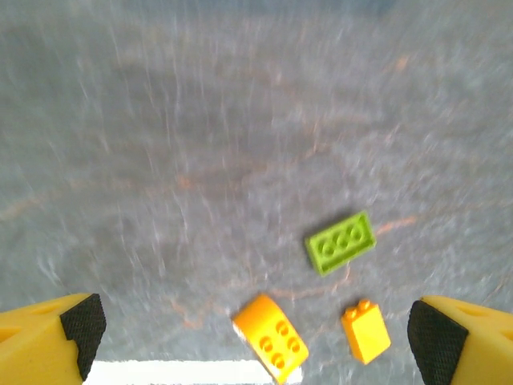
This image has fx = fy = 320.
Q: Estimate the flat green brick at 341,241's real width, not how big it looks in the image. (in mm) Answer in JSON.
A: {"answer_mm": 35}
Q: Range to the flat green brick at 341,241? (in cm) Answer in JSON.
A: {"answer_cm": 27.4}
